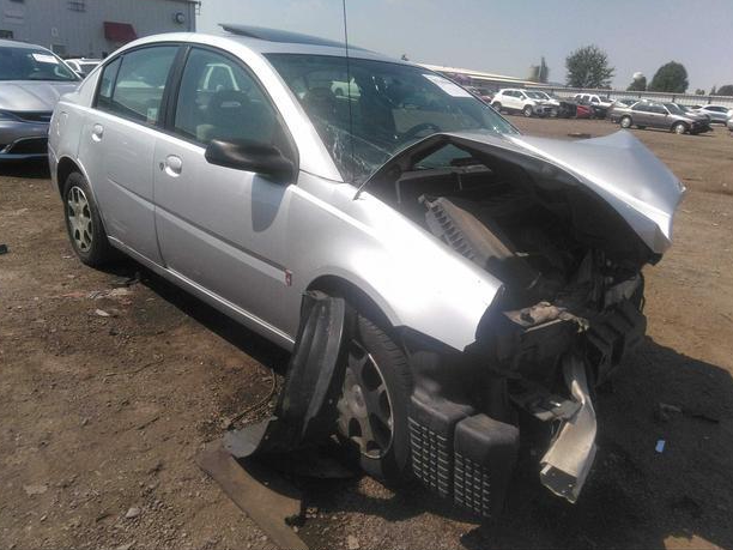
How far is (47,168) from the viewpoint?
26.9ft

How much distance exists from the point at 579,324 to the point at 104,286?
3.37 meters

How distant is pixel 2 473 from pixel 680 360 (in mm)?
3839

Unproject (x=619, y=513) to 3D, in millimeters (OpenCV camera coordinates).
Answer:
(1069, 1006, 2493)

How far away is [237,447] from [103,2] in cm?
4626

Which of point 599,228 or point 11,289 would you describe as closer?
point 599,228

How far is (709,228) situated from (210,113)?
6759 millimetres

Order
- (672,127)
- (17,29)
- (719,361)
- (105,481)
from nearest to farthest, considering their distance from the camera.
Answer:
(105,481) < (719,361) < (672,127) < (17,29)

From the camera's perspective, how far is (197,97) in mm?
3300

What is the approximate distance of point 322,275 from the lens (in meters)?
2.49

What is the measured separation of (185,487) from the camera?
2.43 metres

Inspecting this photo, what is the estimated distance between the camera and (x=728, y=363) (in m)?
3.87

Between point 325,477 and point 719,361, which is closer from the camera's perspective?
point 325,477

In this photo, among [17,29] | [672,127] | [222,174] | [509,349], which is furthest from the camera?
[17,29]

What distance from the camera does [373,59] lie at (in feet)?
11.6

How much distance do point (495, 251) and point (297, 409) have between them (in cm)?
99

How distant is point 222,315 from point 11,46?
716 cm

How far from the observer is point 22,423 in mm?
2739

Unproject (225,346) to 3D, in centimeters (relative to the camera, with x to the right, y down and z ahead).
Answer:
(-84, 43, 354)

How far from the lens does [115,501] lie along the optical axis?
2.33m

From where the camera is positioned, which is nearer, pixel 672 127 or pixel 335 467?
pixel 335 467

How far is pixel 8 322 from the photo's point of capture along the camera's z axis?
12.1 feet

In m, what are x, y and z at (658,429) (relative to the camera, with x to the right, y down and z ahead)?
(1.53, 0.81, 3.11)
